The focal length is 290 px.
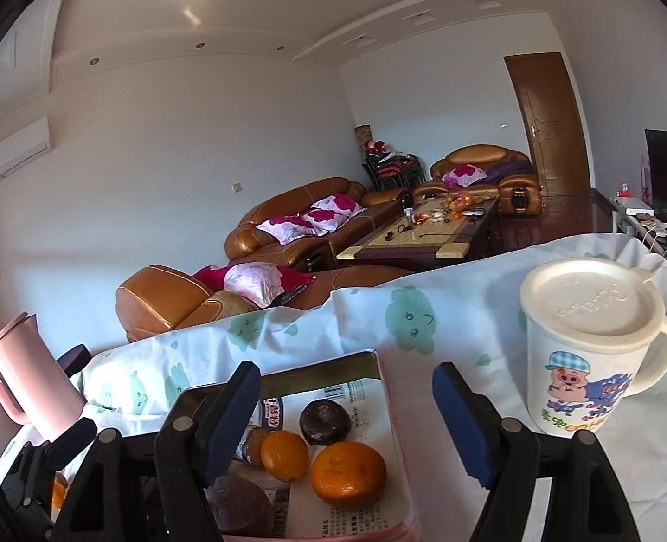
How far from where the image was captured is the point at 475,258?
1.39m

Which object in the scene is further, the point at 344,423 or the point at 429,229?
the point at 429,229

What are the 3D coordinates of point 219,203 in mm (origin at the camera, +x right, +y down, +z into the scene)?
(-1133, -675, 2620)

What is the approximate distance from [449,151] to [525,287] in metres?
4.22

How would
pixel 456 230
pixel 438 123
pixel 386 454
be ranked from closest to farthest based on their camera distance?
1. pixel 386 454
2. pixel 456 230
3. pixel 438 123

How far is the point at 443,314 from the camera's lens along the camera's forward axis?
0.24 m

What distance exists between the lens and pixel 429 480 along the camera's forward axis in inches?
5.42

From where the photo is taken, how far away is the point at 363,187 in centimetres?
380.4

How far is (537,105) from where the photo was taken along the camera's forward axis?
103.70 inches

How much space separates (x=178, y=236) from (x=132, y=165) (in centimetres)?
82.0

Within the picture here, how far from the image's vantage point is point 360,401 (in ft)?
0.74

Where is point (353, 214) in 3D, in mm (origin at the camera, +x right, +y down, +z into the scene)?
(205, -597, 2976)

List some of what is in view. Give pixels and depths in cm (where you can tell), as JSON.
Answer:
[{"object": "lidded white pig mug", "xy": [587, 347]}, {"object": "oranges", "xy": [285, 455], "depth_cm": 16.1}]

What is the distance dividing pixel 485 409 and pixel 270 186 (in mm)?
3272

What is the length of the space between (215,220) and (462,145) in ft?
11.06

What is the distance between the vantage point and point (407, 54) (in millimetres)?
3266

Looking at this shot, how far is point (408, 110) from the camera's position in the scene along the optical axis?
3707mm

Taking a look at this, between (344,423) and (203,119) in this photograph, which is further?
(203,119)
